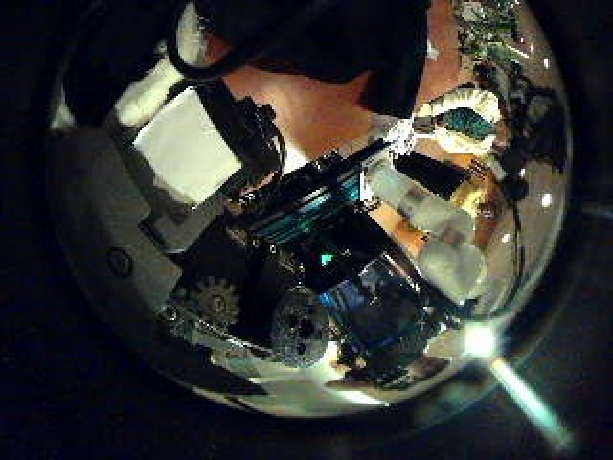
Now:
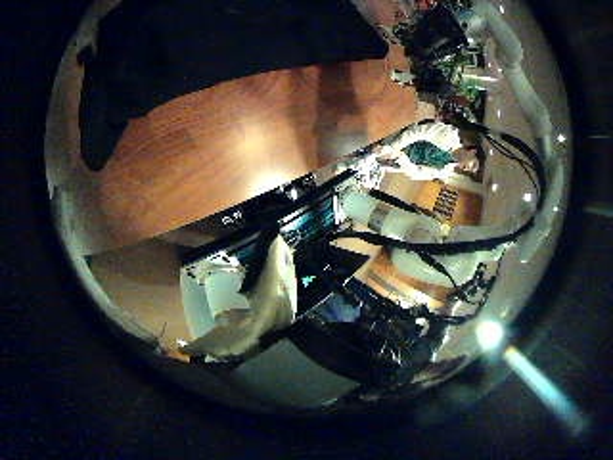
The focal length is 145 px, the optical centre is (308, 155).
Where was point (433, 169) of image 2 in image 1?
[472, 140]
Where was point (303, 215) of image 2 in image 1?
[324, 194]
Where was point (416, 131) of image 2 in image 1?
[459, 96]
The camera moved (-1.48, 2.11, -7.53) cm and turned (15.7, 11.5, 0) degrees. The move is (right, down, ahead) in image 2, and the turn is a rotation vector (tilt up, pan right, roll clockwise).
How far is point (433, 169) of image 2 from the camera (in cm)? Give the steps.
Same point in image 1: (472, 140)
Lens distortion: too large to triangulate
Estimated depth ≈ 90.1 cm
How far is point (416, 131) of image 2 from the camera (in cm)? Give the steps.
Same point in image 1: (459, 96)
Lens distortion: too large to triangulate
Estimated depth ≈ 83.4 cm
